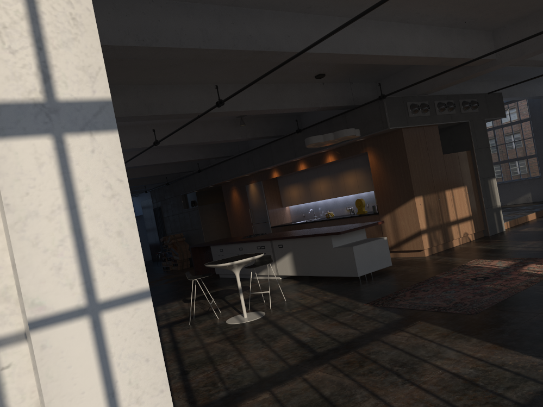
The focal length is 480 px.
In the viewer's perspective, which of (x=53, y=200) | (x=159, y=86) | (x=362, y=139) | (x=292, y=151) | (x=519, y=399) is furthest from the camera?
(x=292, y=151)

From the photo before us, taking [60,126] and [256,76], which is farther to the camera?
[256,76]

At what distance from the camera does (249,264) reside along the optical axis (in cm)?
1160

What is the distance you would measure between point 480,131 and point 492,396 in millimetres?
9077

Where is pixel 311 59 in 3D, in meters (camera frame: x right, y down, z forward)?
(0.53, -1.93, 6.48)

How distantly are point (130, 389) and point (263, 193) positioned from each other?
12785 mm

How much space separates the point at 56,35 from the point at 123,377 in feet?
3.97

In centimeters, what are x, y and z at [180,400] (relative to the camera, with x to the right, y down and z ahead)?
(-86, 186, 454)

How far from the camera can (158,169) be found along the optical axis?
1707cm

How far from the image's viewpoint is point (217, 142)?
12.1 metres

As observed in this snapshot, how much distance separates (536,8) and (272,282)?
7.08 m

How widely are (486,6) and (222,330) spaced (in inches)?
244

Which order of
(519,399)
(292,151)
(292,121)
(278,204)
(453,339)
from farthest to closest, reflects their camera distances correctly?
(278,204)
(292,121)
(292,151)
(453,339)
(519,399)

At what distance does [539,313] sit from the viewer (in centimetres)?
492

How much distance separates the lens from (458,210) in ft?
34.7

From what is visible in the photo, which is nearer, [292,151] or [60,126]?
[60,126]

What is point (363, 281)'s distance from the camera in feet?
28.1

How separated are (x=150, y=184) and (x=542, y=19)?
1550 centimetres

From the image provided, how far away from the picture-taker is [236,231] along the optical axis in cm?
1621

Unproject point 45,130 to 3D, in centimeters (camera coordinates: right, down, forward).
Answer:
(-76, -24, 165)

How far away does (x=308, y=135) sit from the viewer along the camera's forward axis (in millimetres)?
11577

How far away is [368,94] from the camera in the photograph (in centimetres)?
1079

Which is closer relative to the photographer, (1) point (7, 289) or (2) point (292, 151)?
(1) point (7, 289)
